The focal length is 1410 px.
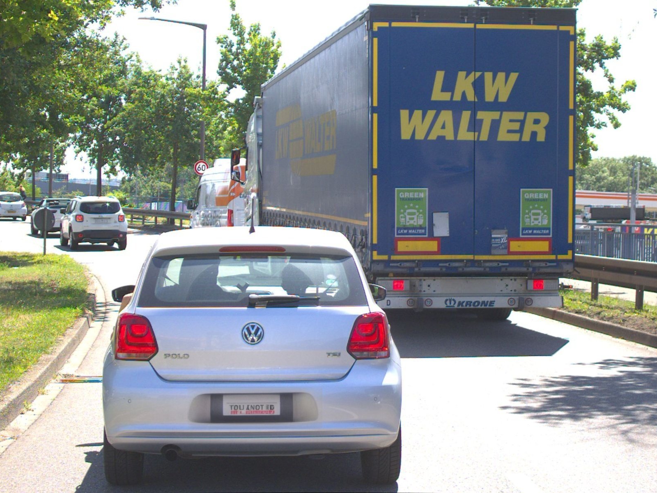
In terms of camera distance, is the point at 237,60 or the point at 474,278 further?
the point at 237,60

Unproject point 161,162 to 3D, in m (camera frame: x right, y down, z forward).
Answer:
(-8.98, -4.50, 75.36)

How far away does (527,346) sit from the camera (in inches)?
650

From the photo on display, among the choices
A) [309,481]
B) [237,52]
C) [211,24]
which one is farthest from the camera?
[211,24]

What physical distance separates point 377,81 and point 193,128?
142 feet

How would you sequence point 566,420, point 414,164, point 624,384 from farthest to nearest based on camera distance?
point 414,164
point 624,384
point 566,420

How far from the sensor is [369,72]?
17.5 metres

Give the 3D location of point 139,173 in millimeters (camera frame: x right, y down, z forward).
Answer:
(-9588, -3670, 71113)

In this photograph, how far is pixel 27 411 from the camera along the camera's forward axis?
34.9ft

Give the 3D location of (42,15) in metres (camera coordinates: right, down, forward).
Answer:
(-2.84, -2.28, 13.92)

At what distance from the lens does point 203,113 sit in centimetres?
6177

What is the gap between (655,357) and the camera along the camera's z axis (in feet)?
49.8

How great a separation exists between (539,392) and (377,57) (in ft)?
19.2

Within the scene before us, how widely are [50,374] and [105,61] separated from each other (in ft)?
51.3

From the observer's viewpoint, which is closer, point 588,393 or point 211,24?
point 588,393

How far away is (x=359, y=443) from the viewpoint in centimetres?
731

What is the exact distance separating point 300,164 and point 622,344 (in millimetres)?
10040

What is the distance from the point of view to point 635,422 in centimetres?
1058

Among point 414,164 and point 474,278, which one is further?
point 474,278

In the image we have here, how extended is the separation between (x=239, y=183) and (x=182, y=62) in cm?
2467

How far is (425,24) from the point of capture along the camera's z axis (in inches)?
662

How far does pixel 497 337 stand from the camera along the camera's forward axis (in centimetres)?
1752

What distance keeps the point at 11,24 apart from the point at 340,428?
798cm
